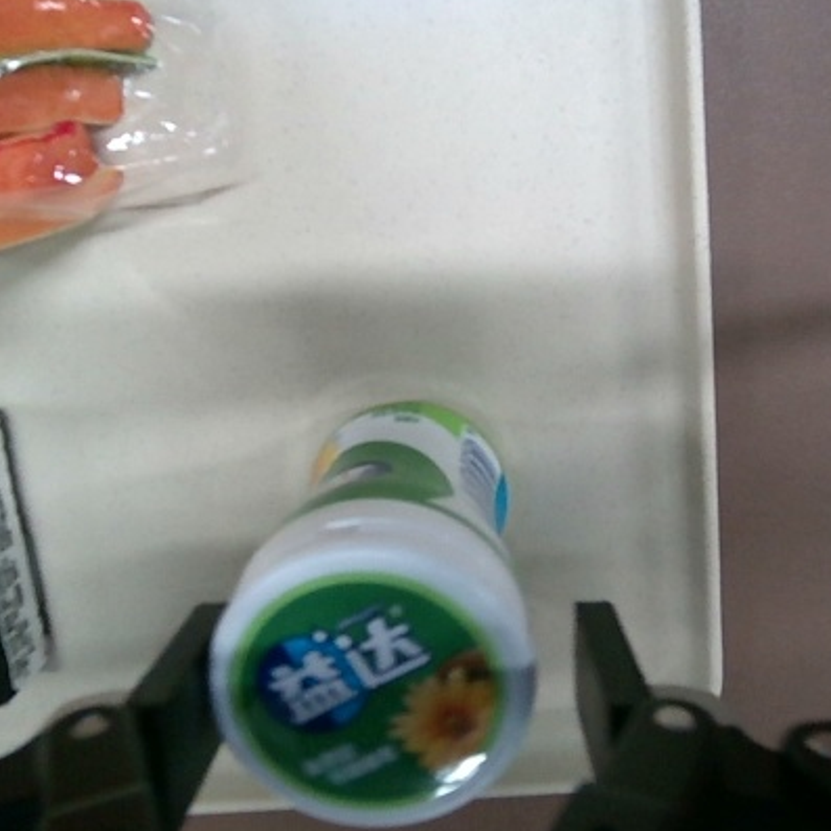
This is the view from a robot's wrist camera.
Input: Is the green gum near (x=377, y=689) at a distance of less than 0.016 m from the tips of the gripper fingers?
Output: no
